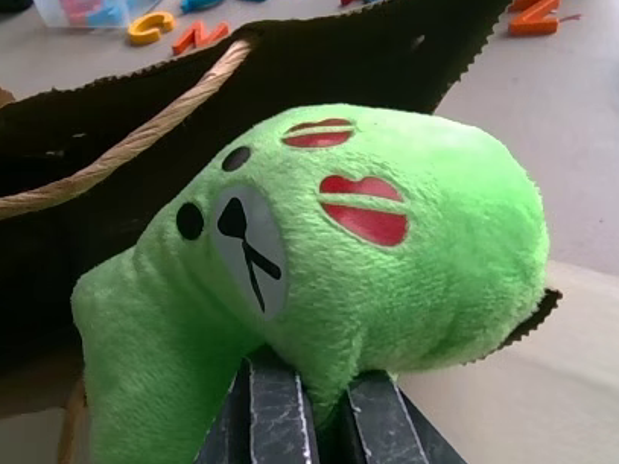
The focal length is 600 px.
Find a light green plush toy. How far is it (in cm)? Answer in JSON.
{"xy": [358, 239], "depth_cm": 8.2}
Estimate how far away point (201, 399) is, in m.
0.107
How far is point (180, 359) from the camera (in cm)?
11.0
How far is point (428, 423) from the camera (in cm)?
7.3
